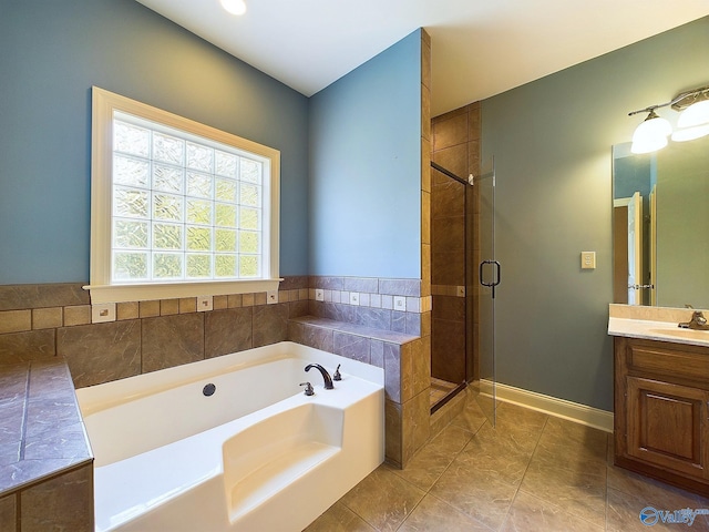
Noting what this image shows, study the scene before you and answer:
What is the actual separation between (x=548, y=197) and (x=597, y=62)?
974mm

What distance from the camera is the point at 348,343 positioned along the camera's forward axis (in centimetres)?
191

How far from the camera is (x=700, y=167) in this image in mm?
1756

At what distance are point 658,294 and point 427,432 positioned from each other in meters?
1.79

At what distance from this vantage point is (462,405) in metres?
2.34

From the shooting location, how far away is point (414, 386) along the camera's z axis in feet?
5.75

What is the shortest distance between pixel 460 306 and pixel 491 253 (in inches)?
22.7

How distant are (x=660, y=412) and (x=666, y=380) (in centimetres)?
18

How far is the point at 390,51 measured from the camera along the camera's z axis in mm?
1956

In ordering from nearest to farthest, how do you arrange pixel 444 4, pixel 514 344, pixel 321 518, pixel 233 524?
pixel 233 524 → pixel 321 518 → pixel 444 4 → pixel 514 344

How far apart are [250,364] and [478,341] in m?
1.87

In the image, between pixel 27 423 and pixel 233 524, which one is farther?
pixel 233 524

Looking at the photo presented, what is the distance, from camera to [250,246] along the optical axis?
2271 millimetres

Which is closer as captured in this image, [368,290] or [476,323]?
[368,290]

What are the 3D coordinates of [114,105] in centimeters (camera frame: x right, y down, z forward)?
(-132, -88, 157)

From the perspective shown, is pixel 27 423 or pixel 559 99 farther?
pixel 559 99

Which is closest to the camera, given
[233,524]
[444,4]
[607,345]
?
[233,524]

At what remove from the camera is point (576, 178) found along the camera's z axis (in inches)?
84.0

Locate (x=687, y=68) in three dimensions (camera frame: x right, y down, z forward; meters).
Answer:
(2.08, -1.24, 1.78)

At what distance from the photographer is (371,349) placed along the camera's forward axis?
1.78 meters

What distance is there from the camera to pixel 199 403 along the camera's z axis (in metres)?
1.83

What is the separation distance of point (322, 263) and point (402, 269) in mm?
816

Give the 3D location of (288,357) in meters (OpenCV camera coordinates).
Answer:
(-0.52, 0.72, 2.26)
